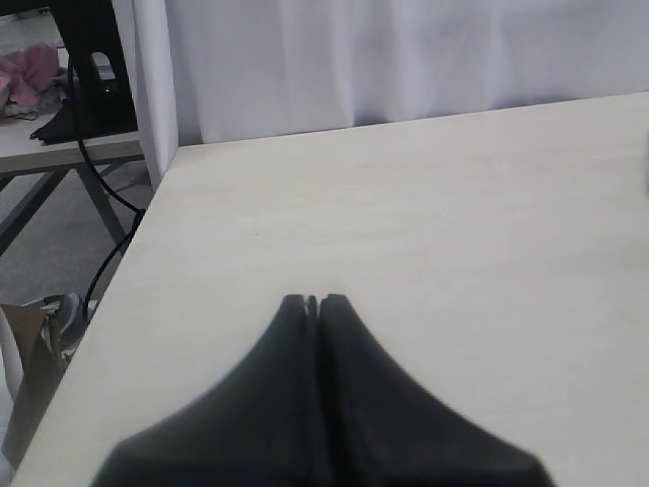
Operator: Give the pixel coordinates of the white curtain.
Robot: (406, 52)
Operator: Which sits in front relative to the camera, the spot at (490, 222) or the spot at (212, 190)?
Robot: The spot at (490, 222).
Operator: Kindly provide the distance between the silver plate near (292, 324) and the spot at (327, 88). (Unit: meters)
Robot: I can't spot any silver plate.
